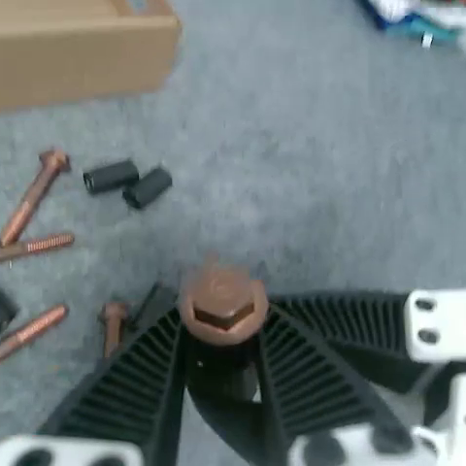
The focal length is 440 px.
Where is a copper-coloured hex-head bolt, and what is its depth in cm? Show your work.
Pixel: (224, 305)
Edges: (188, 284), (259, 328)
Size in pixels = √((259 − 188)² + (328 − 284)²) = 84 px
Actual size ≈ 2.1 cm
Depth = focal length × actual size ÷ size in pixels = 440 × 2.1 ÷ 84 = 11.0 cm
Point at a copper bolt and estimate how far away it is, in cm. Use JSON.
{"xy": [56, 162], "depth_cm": 29.3}
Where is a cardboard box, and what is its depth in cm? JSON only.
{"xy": [11, 53], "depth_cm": 27.5}
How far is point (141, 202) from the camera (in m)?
0.300
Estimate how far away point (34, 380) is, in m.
0.241
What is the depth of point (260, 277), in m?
0.324
